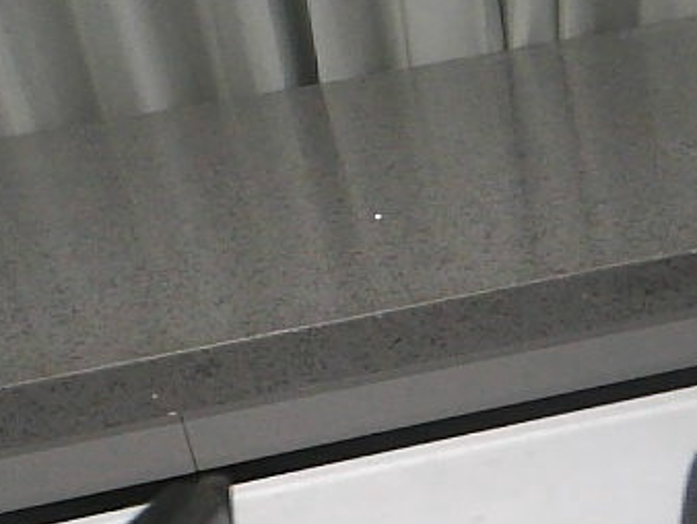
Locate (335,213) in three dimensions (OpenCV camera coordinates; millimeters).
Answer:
(-9, -35, 747)

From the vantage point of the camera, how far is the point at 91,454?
60.7cm

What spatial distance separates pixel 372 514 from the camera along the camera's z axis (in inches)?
22.29

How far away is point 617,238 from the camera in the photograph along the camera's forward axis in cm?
60.8

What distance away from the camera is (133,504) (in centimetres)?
62.3

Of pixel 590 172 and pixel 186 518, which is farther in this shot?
pixel 590 172

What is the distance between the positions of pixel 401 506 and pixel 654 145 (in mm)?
356

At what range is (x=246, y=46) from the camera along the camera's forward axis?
1.150 meters

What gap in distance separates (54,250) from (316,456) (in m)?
0.283

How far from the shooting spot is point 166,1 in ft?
3.734

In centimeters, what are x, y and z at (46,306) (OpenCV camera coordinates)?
(-19.5, 2.9, 68.3)

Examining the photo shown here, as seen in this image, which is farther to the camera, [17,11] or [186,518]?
[17,11]

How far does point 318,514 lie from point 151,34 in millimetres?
708

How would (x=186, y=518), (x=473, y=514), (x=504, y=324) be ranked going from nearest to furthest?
1. (x=186, y=518)
2. (x=473, y=514)
3. (x=504, y=324)

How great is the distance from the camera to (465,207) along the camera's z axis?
2.319ft

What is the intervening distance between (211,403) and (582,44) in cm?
70.6

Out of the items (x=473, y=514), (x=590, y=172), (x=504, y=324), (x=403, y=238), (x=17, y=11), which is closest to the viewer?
(x=473, y=514)

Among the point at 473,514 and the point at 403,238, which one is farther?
the point at 403,238

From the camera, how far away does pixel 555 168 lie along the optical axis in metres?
0.749

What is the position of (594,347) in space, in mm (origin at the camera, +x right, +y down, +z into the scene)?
(150, 52, 602)

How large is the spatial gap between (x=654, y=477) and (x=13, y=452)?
1.198 ft

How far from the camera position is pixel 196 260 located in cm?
70.7

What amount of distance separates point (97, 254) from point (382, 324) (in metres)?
0.269
